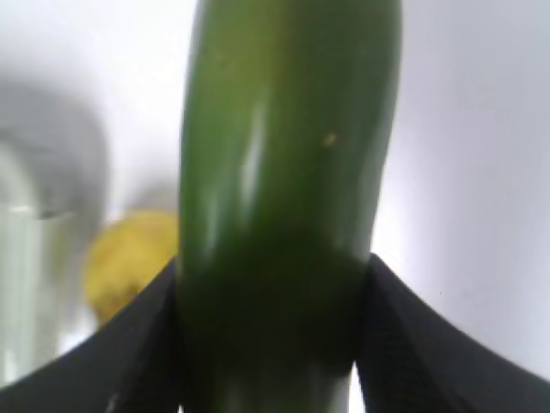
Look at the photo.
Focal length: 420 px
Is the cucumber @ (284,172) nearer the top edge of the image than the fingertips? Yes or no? Yes.
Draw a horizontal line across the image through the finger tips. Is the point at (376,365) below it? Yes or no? Yes.
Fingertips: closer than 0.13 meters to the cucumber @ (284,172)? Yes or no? Yes.
